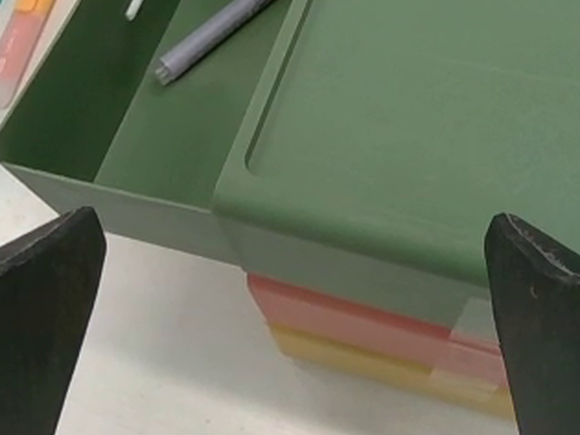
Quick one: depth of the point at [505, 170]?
21.9 cm.

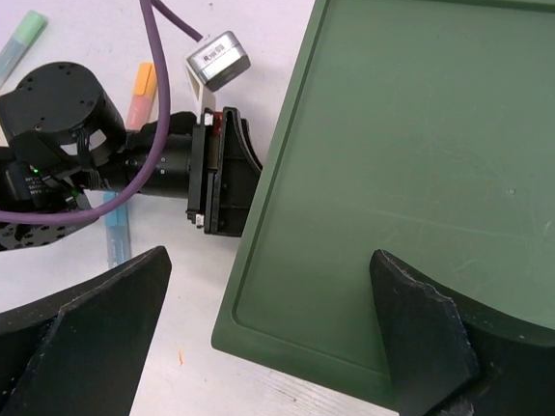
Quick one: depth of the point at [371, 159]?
16.3 cm.

